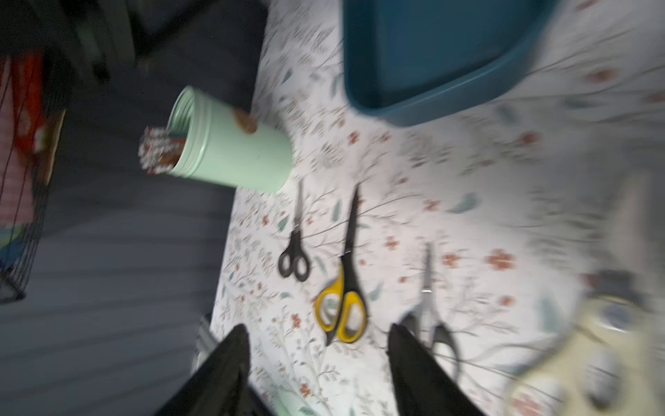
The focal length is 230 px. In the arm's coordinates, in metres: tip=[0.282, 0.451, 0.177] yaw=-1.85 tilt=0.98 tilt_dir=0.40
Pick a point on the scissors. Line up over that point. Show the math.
Scissors: pixel (345, 289)
Spot straight below the gripper: (323, 336)
Error right in the image ≈ -0.106 m (measured parallel to the ground, though from here the point appears right of the landing spot)
Error up in the image ≈ 0.001 m
Image right, in the arm's axes = (cos(yaw), sin(yaw)) = (cos(-1.85), sin(-1.85)) = (-0.276, -0.961)
Image up, in the arm's axes = (-sin(yaw), cos(yaw)) = (0.961, -0.276)
Move = error right · image right + error up · image up = -0.106 · (-0.276, -0.961) + 0.001 · (0.961, -0.276) = (0.030, 0.102) m
Goal = tip + move = (0.282, 0.451) + (0.030, 0.102) = (0.312, 0.553) m
Distance to move = √(0.030² + 0.102²) = 0.106 m
Lined up to begin with (within 0.02 m)? 0.106 ≥ 0.02, so no
